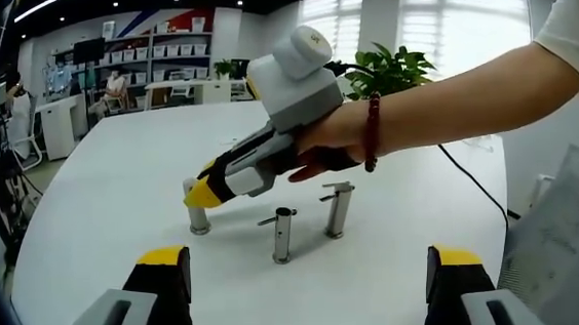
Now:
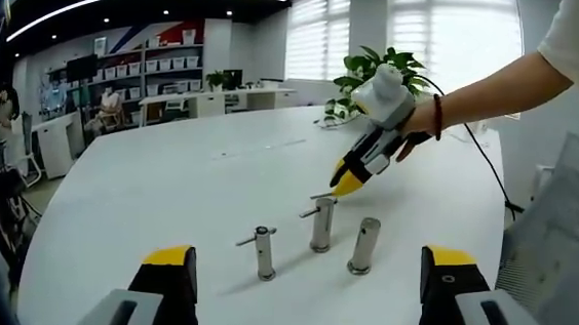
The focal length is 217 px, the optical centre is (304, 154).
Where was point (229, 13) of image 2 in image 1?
[240, 3]
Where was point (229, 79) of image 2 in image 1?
[236, 68]
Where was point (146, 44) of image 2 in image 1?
[154, 30]
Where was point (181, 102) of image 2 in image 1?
[186, 88]
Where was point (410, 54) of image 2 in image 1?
[421, 54]
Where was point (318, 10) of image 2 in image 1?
[330, 5]
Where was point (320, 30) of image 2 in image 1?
[331, 25]
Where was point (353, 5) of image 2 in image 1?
[365, 2]
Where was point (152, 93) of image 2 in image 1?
[158, 79]
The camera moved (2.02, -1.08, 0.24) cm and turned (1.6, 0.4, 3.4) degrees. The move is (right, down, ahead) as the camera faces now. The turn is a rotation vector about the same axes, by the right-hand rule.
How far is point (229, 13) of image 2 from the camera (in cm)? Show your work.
Same point in image 1: (240, 3)
Lens distortion: too large to triangulate
Depth by eye ≈ 453.7 cm
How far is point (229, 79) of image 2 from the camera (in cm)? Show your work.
Same point in image 1: (236, 68)
Lens distortion: too large to triangulate
Depth by eye ≈ 336.5 cm
